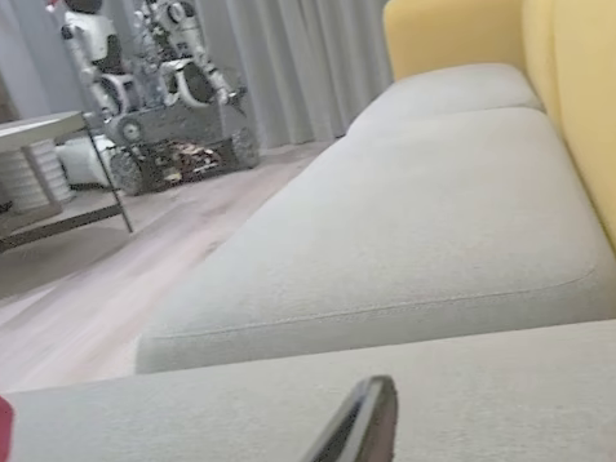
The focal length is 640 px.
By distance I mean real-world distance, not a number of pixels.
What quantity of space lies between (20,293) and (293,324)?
187.4 cm

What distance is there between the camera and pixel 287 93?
409.3 centimetres

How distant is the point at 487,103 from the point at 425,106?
0.213 metres

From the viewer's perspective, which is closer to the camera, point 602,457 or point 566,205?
point 602,457

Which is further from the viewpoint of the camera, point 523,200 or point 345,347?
point 523,200

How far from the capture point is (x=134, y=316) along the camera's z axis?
1.889 m

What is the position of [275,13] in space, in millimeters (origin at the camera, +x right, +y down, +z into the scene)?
(-139, -1178, 3962)

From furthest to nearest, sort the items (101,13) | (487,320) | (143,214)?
(101,13)
(143,214)
(487,320)

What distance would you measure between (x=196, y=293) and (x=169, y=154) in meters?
2.877

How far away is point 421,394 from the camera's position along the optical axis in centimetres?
41.1

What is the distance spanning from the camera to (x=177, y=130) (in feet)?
12.058

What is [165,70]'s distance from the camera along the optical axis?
3.742 meters

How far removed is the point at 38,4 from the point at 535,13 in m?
3.277

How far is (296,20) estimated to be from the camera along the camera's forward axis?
394.2 cm

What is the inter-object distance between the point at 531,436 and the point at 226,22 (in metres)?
3.974

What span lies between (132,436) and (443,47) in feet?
8.960

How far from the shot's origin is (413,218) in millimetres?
840

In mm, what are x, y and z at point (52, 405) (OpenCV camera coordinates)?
(-198, 142, 572)

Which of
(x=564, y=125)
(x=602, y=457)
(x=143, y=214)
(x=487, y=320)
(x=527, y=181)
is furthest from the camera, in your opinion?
(x=143, y=214)

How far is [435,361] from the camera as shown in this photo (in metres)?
0.454

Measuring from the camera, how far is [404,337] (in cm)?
67.4

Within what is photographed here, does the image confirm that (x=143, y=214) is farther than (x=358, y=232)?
Yes

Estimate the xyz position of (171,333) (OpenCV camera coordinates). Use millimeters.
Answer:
(-146, 116, 776)
